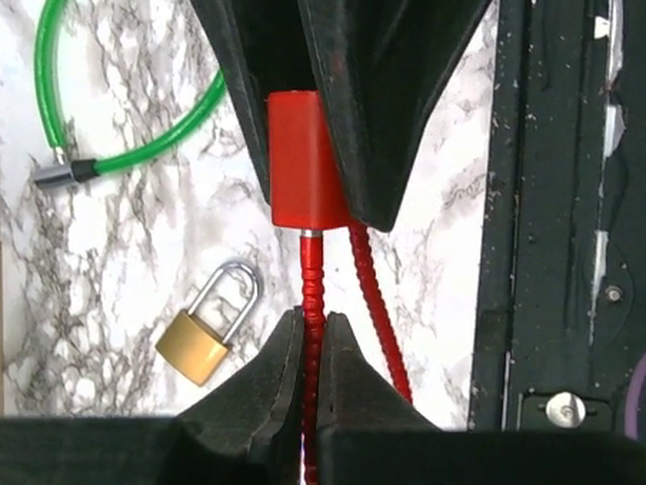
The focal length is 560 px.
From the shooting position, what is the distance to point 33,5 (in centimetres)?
53.1

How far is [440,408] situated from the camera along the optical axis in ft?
1.533

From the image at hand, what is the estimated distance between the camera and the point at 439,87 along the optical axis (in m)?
0.135

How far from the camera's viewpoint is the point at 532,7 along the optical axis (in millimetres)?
437

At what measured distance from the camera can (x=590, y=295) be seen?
435 millimetres

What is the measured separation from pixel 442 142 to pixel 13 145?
40.3 centimetres

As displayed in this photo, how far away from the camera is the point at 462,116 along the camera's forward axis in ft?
1.479

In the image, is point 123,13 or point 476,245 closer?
point 476,245

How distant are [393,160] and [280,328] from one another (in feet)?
0.153

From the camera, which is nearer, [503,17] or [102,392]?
[503,17]

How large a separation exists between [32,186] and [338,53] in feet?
1.692

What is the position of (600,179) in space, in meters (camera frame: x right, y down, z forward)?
(0.217, -0.049, 0.429)

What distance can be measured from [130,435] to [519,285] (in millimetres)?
452

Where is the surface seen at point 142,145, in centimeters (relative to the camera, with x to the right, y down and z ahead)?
(-16.3, -8.8, 51.4)

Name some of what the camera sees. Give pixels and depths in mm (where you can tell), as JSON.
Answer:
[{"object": "brass padlock", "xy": [207, 331], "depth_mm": 499}, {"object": "red cable", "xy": [309, 301]}]

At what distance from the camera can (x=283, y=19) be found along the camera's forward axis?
0.132 meters

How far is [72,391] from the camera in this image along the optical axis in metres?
0.545

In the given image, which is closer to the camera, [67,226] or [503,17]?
[503,17]
